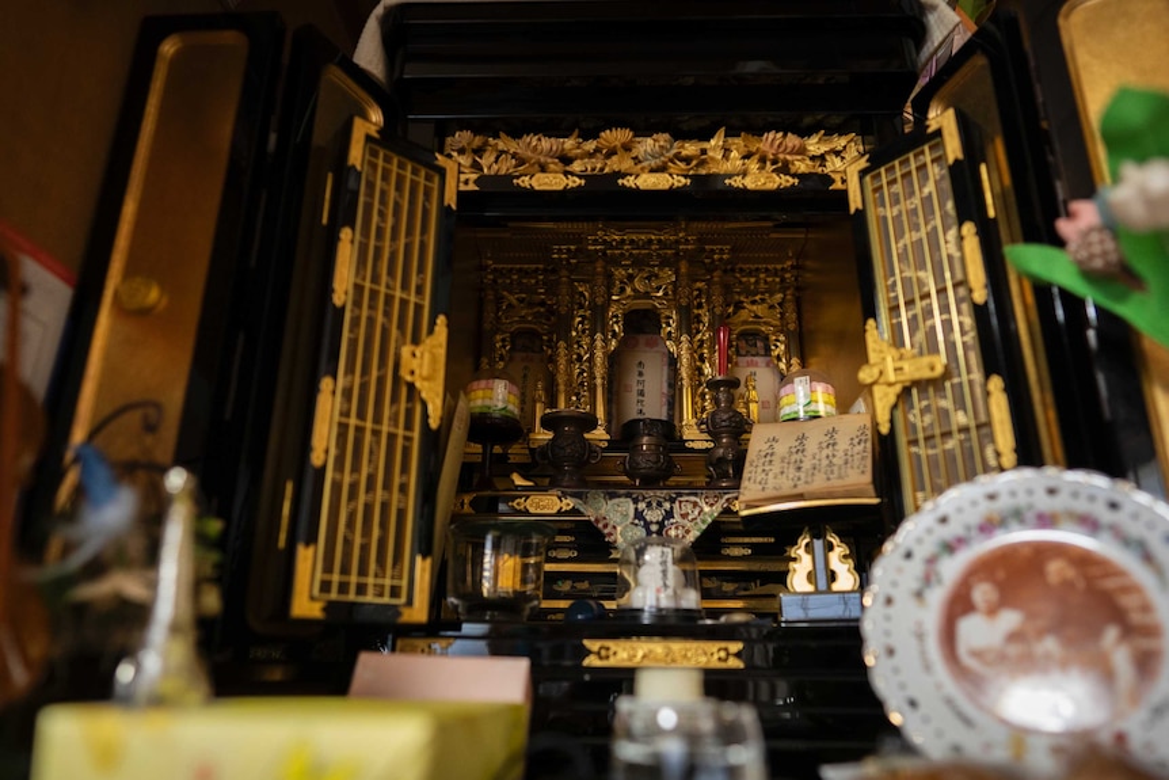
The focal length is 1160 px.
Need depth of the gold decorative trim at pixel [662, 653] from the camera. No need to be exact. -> approximately 809mm
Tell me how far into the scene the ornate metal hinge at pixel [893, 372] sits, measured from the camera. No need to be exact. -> approximately 895mm
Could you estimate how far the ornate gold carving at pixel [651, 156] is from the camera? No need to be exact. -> approximately 1103mm
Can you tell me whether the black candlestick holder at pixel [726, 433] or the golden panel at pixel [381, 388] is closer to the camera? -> the golden panel
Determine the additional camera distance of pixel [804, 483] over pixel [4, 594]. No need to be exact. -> approximately 349mm
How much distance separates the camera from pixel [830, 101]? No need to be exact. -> approximately 1097mm
